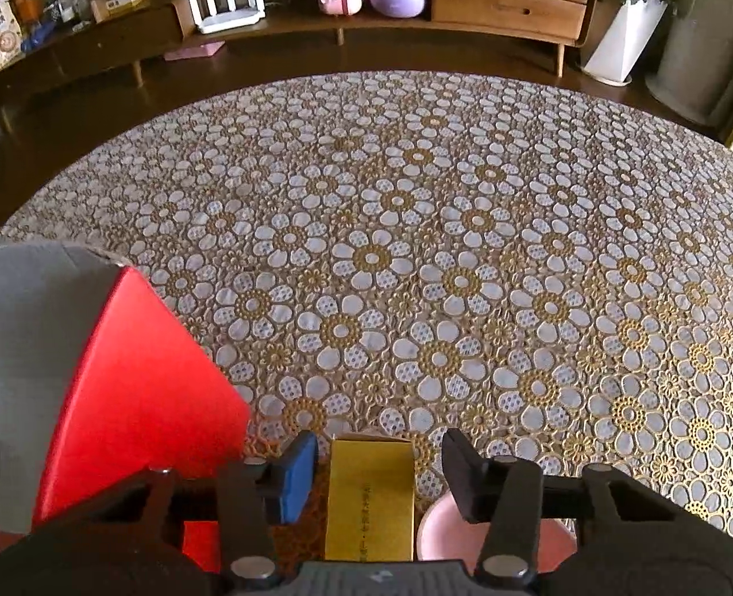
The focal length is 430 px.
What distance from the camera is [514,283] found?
0.711 ft

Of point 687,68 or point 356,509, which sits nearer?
point 356,509

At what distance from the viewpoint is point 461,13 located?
1130mm

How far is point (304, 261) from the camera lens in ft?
0.756

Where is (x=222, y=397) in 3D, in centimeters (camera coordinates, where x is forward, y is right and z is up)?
(15.1, -5.4, -3.6)

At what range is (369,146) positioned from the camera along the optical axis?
283 mm

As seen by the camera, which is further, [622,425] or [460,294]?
[460,294]

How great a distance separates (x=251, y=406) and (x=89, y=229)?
194mm

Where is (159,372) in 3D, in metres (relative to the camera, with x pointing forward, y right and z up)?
(0.109, -0.058, -0.020)

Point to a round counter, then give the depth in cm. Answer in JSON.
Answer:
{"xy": [500, 196], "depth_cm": 25.2}

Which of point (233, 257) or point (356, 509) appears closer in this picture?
point (356, 509)

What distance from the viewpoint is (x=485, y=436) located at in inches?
6.84

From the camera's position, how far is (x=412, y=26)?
47.54 inches

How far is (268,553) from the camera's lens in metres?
0.061

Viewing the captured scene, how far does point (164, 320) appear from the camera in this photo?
0.110 meters

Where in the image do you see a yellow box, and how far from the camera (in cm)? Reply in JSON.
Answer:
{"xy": [370, 501], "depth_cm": 13.3}

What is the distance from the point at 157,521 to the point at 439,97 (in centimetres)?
33.8

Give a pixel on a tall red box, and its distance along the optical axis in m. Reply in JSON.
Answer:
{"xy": [143, 392], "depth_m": 0.102}

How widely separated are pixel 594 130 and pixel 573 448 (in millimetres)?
259

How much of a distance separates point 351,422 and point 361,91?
0.267 metres
